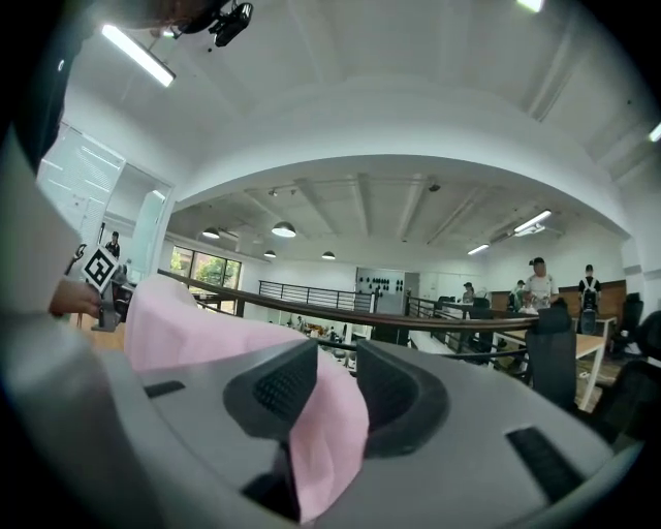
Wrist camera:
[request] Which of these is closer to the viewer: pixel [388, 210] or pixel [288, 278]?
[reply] Pixel [388, 210].
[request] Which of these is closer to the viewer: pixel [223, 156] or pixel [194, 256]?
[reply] Pixel [223, 156].
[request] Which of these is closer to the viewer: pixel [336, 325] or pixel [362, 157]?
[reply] Pixel [362, 157].
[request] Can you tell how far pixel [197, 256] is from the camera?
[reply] Approx. 524 cm.
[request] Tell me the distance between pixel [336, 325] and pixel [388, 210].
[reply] Approx. 638 cm.
